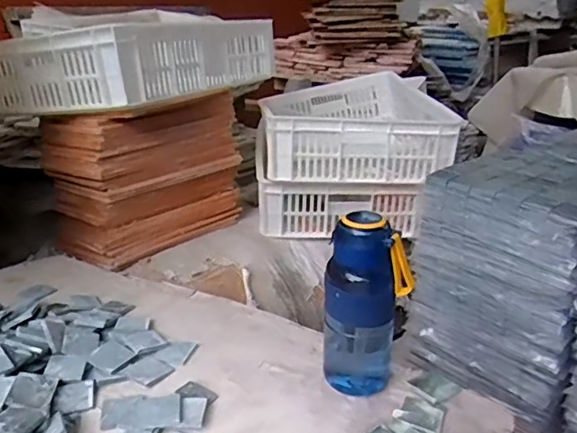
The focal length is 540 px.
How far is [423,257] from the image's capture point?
112.1cm

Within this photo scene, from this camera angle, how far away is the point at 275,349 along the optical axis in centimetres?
76.3

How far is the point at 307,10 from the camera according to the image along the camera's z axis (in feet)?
7.400

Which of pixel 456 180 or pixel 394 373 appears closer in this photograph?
pixel 394 373

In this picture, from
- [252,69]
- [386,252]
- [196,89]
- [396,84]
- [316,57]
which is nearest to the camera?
[386,252]

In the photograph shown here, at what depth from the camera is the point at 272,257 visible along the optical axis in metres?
1.155

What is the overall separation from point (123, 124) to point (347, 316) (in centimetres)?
57.4

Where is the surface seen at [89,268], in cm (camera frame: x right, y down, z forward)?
(-37.6, 9.8, 102.5)

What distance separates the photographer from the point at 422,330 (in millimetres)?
1179

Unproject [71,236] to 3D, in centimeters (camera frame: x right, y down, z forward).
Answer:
(-45.2, 4.1, 112.9)

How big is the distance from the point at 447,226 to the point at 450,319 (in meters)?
0.201

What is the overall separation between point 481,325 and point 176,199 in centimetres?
66.9

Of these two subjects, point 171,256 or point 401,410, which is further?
point 171,256

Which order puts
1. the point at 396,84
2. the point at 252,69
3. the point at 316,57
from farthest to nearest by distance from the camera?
1. the point at 316,57
2. the point at 396,84
3. the point at 252,69

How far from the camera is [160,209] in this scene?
1.110m

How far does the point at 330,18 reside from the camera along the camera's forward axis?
2205 mm

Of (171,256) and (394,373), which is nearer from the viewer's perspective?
(394,373)

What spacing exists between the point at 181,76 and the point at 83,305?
0.452m

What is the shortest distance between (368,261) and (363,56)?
1925mm

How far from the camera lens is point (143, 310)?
873mm

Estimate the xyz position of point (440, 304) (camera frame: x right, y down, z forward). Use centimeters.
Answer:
(31.7, 18.2, 112.7)

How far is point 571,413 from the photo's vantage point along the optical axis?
968mm

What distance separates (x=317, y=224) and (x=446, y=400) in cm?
60.0
